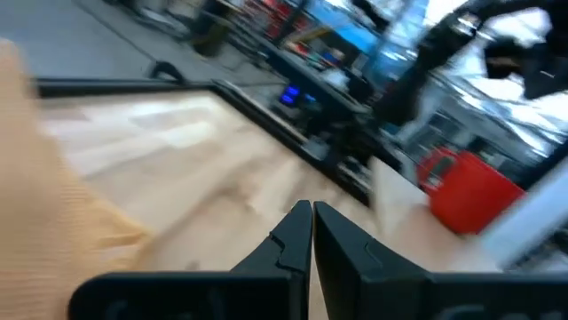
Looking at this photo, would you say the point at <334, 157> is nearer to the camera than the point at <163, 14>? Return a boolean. True
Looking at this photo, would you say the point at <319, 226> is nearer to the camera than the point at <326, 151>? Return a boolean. True
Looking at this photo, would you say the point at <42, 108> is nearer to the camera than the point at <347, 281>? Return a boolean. False
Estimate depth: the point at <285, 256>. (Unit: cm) 6.4
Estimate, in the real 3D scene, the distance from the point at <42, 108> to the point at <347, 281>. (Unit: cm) 47.5
